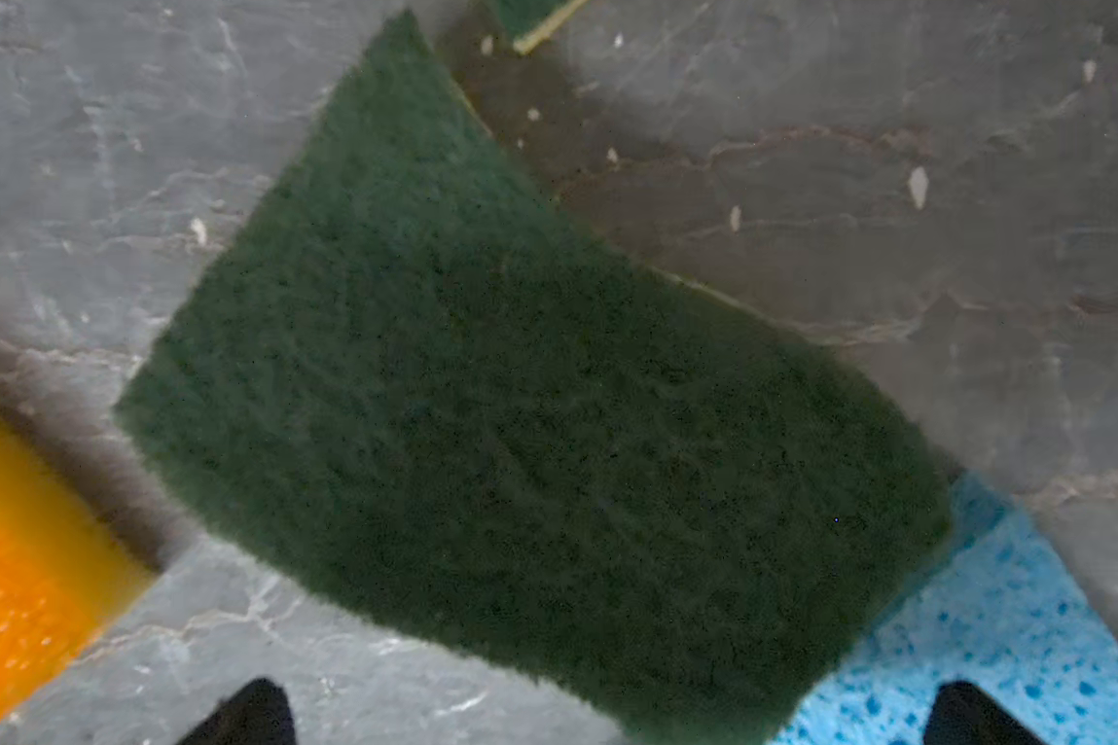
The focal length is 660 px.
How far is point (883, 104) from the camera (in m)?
0.109
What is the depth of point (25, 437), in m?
0.111
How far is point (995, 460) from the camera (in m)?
0.127
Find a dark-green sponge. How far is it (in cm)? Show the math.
Pixel: (526, 450)
Edge pixels: (247, 223), (819, 677)
Size in pixels = sqrt((819 - 247)**2 + (677 - 223)**2) = 730 px
True size ~ 10.8 cm
Distance = focal length * true size / size in pixels = 660 * 10.8 / 730 = 9.8 cm
